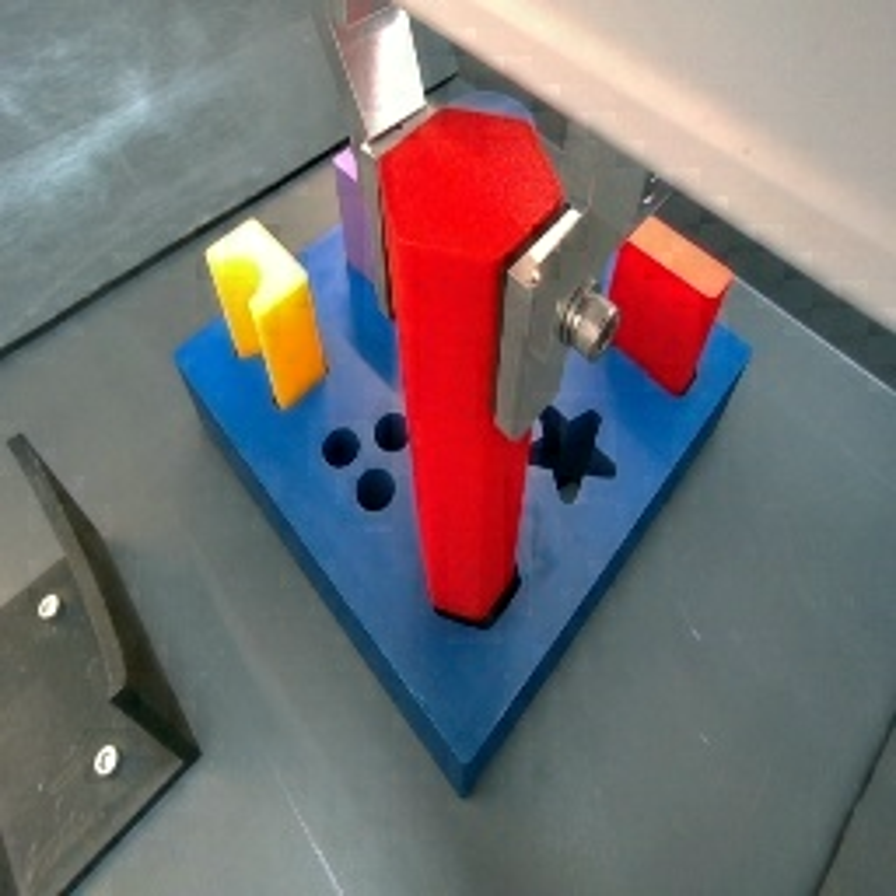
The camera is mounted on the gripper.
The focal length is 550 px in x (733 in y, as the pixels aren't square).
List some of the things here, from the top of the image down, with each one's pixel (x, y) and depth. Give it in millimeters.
purple block: [351, 208]; 304 mm
red rectangular block: [666, 292]; 258 mm
yellow block: [267, 302]; 247 mm
blue board with holes: [330, 474]; 265 mm
black bracket: [92, 729]; 255 mm

